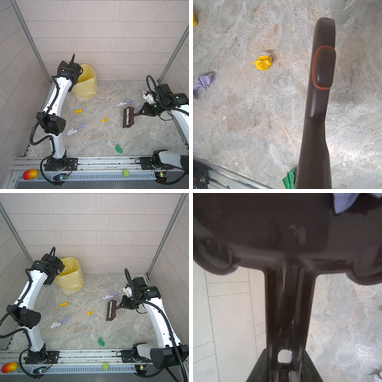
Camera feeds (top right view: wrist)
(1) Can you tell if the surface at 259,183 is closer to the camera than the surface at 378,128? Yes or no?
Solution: No
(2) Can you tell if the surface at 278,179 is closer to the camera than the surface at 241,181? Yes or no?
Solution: Yes
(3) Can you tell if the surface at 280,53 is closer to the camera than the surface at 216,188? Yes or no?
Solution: Yes
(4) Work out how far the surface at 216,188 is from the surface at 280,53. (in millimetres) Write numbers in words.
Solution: Three hundred ninety millimetres
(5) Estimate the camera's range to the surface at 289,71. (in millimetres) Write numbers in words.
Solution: Three hundred sixty-two millimetres
